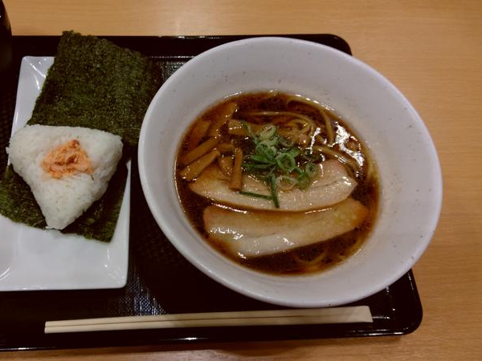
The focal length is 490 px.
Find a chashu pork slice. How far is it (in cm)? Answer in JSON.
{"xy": [287, 200], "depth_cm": 32.5}
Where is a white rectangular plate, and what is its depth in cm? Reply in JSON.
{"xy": [51, 245], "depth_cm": 34.5}
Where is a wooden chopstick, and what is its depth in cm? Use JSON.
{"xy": [218, 320], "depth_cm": 31.6}
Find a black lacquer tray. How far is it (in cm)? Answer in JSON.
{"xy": [37, 307], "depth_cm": 33.1}
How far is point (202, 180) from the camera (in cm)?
33.3
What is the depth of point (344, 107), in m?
0.349
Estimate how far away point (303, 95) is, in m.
0.359
